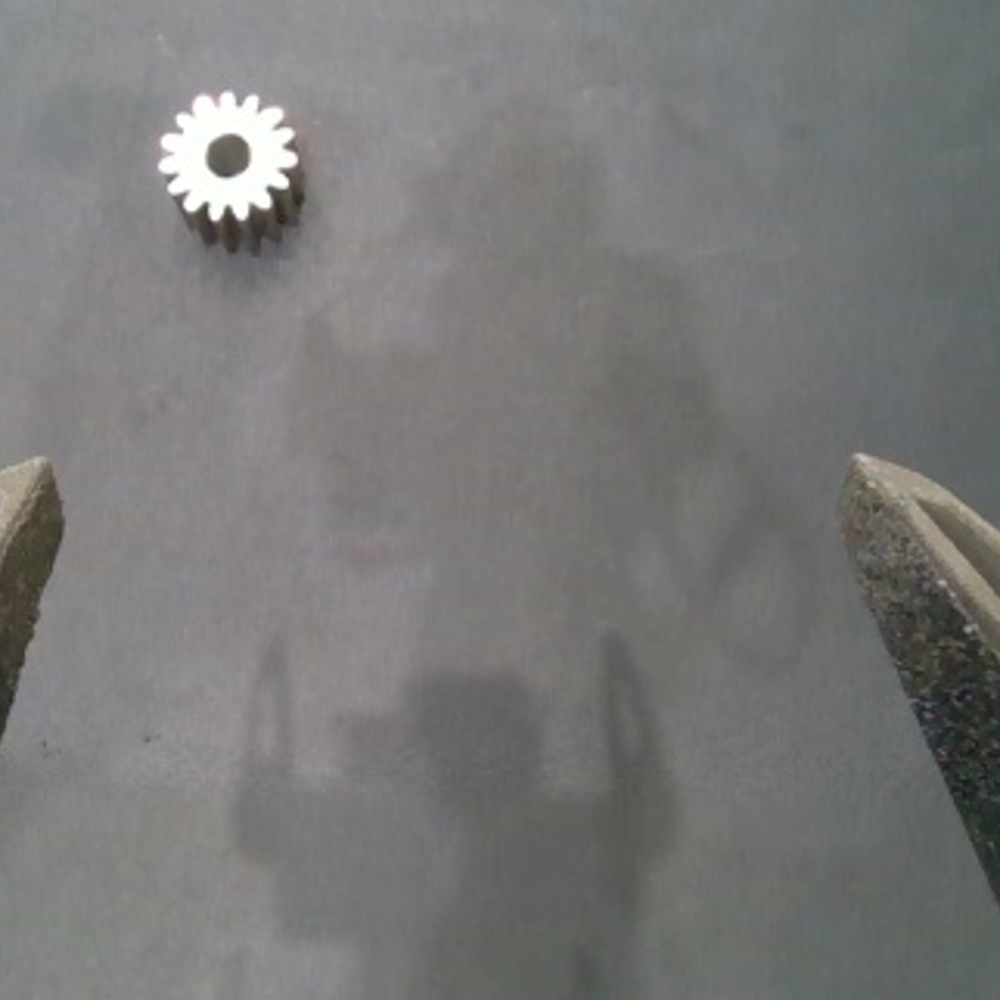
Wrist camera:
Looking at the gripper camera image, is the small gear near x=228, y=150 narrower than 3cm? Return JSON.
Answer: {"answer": false}
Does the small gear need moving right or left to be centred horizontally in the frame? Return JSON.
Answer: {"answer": "right"}
